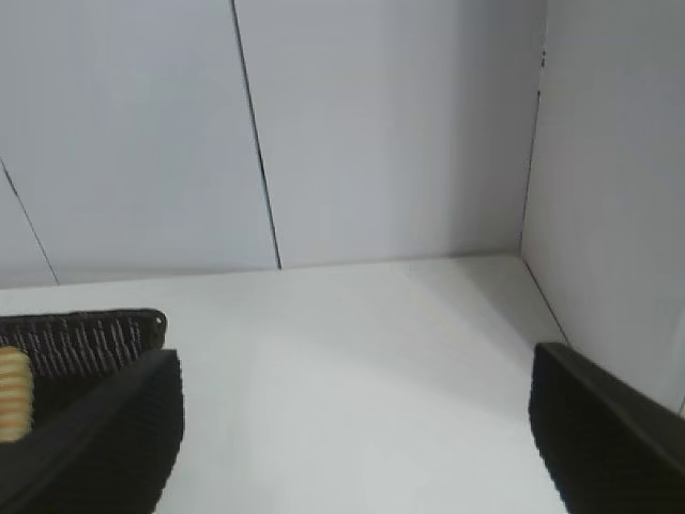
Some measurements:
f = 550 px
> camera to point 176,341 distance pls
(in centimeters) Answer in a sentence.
In this image, the depth of point 176,341 is roughly 54.7 cm.
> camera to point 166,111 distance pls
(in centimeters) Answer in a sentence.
In this image, the depth of point 166,111 is roughly 57.5 cm.
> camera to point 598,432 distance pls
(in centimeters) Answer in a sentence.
In this image, the depth of point 598,432 is roughly 9.2 cm.
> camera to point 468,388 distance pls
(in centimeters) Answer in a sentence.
In this image, the depth of point 468,388 is roughly 49.7 cm.
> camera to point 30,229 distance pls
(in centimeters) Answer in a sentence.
In this image, the depth of point 30,229 is roughly 64.6 cm.
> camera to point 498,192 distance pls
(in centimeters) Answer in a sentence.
In this image, the depth of point 498,192 is roughly 64.1 cm.
